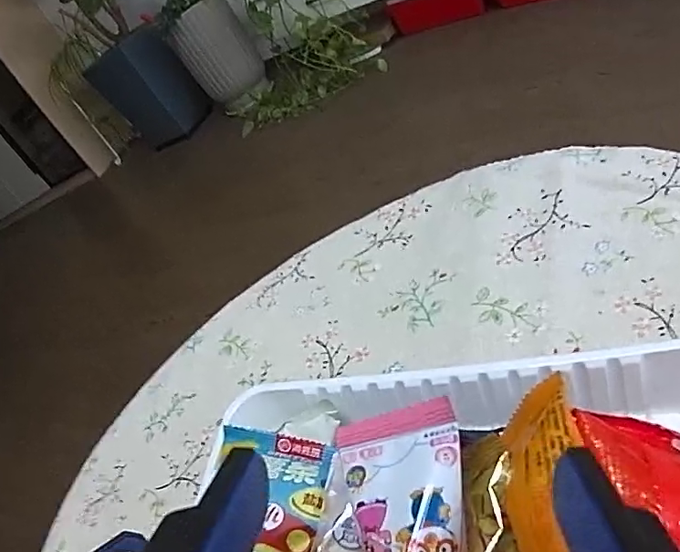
Measured from the camera, point 343,549 is 18.3 cm away.
Between point 557,197 and point 164,205, the nearer to the camera turns out to be point 557,197.
The picture puts point 67,407 at a depth of 157.2 cm.
Of point 184,397 and point 372,80, the one farther from the camera is point 372,80.
